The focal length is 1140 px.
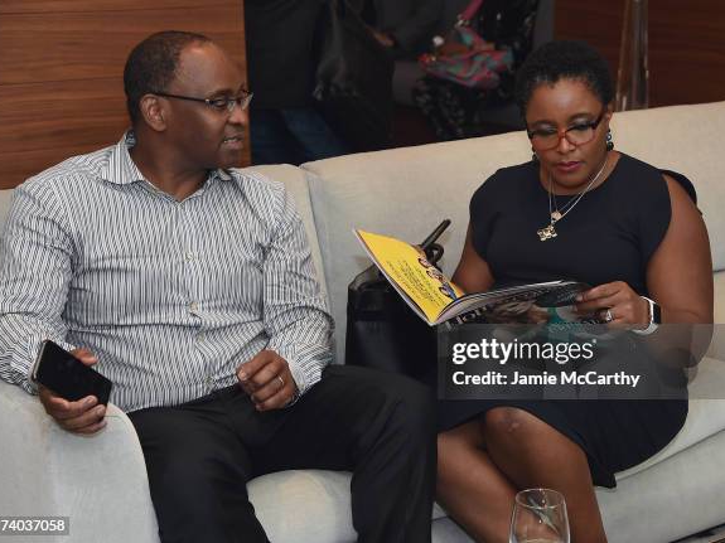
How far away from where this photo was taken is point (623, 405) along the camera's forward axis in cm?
216

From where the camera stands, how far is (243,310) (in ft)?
7.35

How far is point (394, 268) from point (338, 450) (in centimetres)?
35

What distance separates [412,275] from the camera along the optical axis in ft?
7.10

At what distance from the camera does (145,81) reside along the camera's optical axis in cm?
220

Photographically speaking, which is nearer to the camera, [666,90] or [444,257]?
[444,257]

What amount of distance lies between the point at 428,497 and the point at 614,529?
17.3 inches

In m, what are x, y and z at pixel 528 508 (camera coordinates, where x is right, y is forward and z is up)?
(0.21, 1.42, -0.30)

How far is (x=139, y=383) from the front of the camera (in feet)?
6.93

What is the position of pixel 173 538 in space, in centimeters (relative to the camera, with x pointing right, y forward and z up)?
(-31, 186, -44)

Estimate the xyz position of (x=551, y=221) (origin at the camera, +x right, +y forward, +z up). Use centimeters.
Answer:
(39, 232, 10)

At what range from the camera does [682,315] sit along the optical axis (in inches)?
84.3

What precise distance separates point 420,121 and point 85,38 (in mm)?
3228

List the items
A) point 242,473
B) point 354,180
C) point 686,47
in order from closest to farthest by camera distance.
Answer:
point 242,473
point 354,180
point 686,47

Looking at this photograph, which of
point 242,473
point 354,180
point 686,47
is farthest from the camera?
point 686,47

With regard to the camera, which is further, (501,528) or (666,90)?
(666,90)

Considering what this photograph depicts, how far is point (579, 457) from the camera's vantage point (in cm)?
204

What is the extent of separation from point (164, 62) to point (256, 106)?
1439 millimetres

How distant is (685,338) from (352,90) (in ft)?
5.32

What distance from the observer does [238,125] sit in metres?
2.21

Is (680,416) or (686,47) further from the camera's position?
(686,47)

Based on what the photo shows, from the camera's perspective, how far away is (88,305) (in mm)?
2118

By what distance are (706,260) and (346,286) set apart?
2.56 feet
